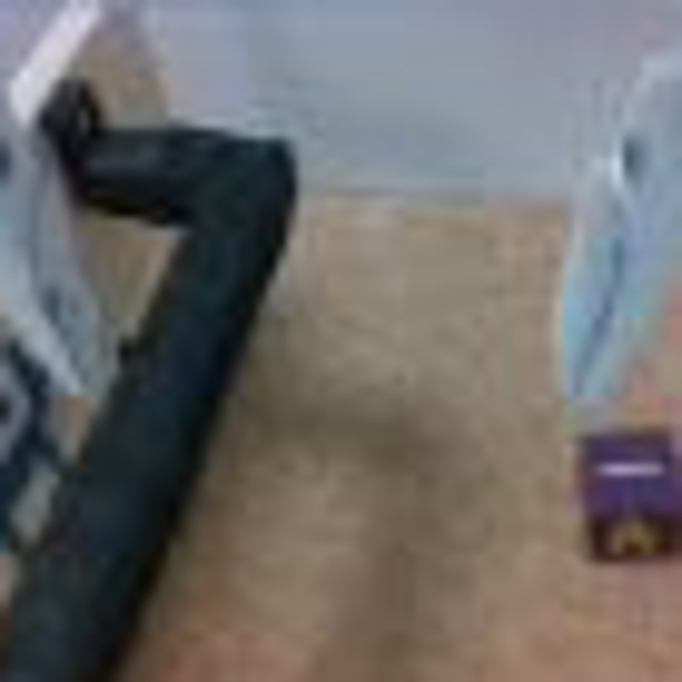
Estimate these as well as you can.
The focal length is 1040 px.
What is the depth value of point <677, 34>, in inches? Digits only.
18.5
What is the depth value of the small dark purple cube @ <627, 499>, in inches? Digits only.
14.8
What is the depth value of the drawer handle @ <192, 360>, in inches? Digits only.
11.2
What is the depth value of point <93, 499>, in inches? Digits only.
10.0
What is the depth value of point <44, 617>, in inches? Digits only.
9.3
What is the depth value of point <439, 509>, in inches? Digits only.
16.8
